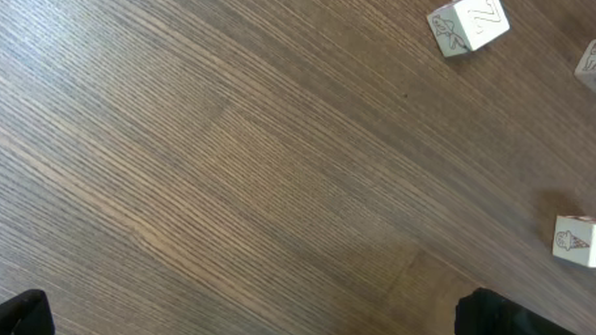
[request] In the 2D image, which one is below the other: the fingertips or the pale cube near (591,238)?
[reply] the fingertips
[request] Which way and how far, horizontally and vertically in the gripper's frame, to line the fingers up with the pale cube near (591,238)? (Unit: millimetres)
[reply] right by 223; down by 99
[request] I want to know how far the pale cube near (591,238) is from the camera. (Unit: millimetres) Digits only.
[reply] 284
